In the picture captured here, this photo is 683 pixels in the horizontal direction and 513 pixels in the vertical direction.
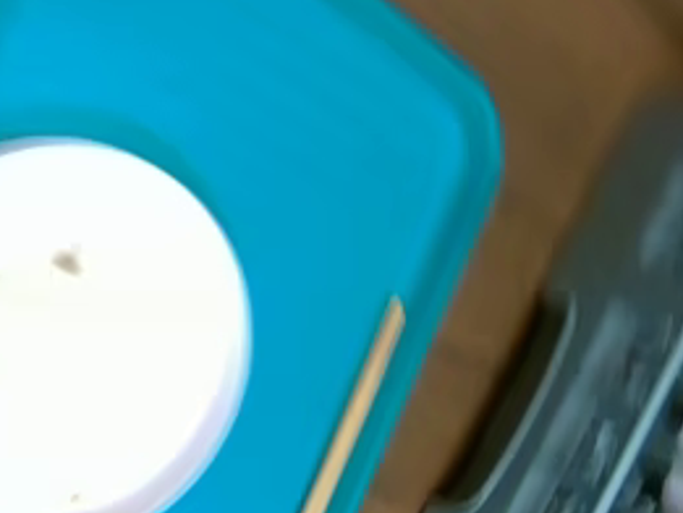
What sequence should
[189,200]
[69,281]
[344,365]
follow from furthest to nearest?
[344,365] > [189,200] > [69,281]

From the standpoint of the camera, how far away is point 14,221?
355mm

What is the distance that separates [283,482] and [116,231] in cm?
18.0

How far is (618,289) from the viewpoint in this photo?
555 millimetres

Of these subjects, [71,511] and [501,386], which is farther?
[501,386]

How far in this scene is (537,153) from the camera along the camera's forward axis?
1.871ft

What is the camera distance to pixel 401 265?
506mm

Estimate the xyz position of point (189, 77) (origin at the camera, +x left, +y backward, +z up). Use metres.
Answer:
(0.073, -0.410, 0.085)

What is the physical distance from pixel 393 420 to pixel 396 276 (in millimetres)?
85

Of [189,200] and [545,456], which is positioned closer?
[189,200]

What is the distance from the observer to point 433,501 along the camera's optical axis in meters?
0.548

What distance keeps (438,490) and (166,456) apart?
0.211 m

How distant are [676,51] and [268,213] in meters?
0.352

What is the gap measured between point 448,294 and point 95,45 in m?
0.252

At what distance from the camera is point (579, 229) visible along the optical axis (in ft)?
1.950

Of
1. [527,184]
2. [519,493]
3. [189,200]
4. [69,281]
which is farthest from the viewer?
[527,184]

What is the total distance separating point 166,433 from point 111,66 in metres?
0.177

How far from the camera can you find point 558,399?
542 millimetres

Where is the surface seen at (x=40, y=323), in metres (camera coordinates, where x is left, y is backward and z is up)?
(0.135, -0.367, -0.029)

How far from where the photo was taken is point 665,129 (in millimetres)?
593

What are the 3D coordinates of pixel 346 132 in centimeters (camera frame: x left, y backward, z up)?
(-0.1, -47.0, 6.6)

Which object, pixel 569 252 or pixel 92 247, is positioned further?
pixel 569 252

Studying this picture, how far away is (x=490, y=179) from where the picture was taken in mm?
523
